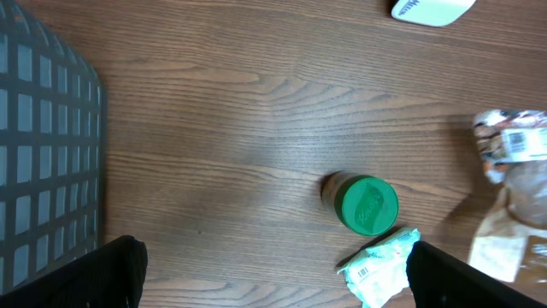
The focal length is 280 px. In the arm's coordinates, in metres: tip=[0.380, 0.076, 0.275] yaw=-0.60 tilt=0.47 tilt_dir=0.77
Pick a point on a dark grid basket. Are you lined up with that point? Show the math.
Dark grid basket: at (52, 89)
Where the gripper would land: (253, 180)
Error right in the picture ≈ -0.165 m
Error up in the picture ≈ 0.086 m
Picture right, in the arm's axes = (cos(yaw), sin(yaw)) = (cos(-0.60), sin(-0.60)) = (0.825, -0.565)
Picture up, in the arm's axes = (-sin(yaw), cos(yaw)) = (0.565, 0.825)
Move = error right × picture right + error up × picture up = -0.165 × (0.825, -0.565) + 0.086 × (0.565, 0.825) = (-0.088, 0.164) m
Target = tip + move = (0.380, 0.076) + (-0.088, 0.164) = (0.292, 0.240) m
Distance to move = √((-0.088)² + 0.164²) = 0.186 m
Lined up (within 0.02 m)? 0.186 ≥ 0.02, so no
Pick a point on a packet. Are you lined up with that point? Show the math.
Packet: at (374, 269)
Where the gripper would land: (253, 180)
Error right in the picture ≈ 0.163 m
Error up in the picture ≈ -0.118 m
Picture right, in the arm's axes = (cos(yaw), sin(yaw)) = (cos(-0.60), sin(-0.60)) = (0.825, -0.565)
Picture up, in the arm's axes = (-sin(yaw), cos(yaw)) = (0.565, 0.825)
Move = error right × picture right + error up × picture up = 0.163 × (0.825, -0.565) + (-0.118) × (0.565, 0.825) = (0.068, -0.189) m
Target = tip + move = (0.380, 0.076) + (0.068, -0.189) = (0.448, -0.113) m
Distance to move = √(0.068² + (-0.189)²) = 0.201 m
Lined up (within 0.02 m)? 0.201 ≥ 0.02, so no
